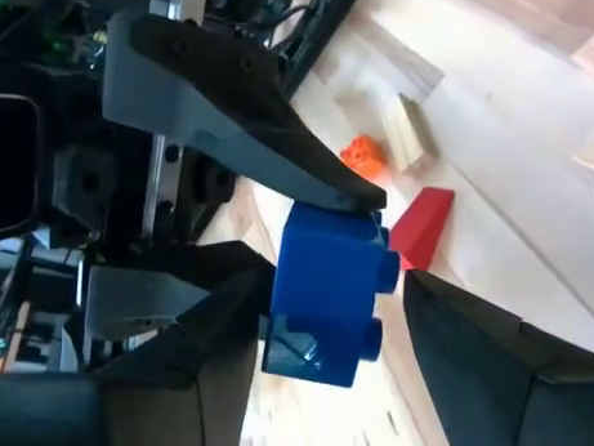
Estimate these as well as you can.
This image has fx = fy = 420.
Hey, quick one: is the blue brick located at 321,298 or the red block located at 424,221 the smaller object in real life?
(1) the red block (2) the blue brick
2
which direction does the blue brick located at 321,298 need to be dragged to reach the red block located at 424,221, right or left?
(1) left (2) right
2
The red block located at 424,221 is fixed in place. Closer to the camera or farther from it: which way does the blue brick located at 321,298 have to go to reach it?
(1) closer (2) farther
2
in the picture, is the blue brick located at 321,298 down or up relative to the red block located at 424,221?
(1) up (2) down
2
